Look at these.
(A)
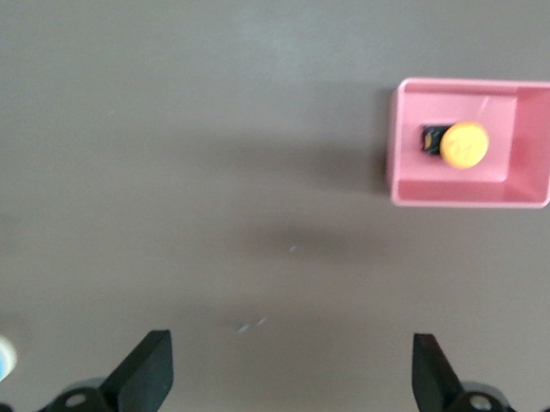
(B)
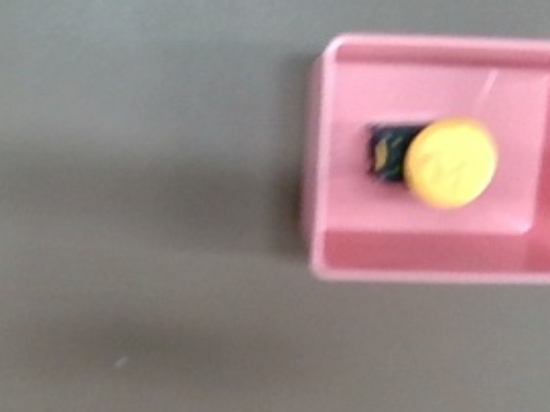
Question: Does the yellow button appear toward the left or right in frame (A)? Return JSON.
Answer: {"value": "right"}

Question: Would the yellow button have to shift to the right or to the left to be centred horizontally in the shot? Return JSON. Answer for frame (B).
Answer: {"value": "left"}

